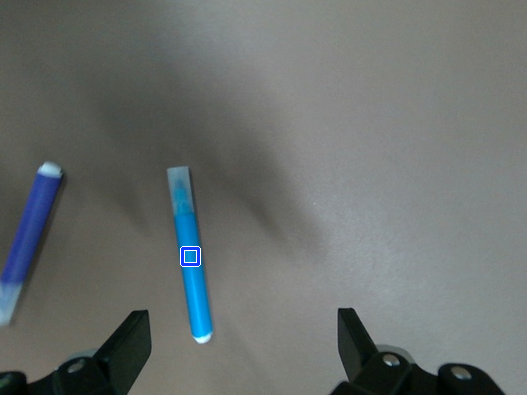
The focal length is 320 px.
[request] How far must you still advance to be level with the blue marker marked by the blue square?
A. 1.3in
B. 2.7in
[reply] B
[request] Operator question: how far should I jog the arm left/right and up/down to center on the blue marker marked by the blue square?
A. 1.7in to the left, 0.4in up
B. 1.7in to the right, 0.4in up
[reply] A
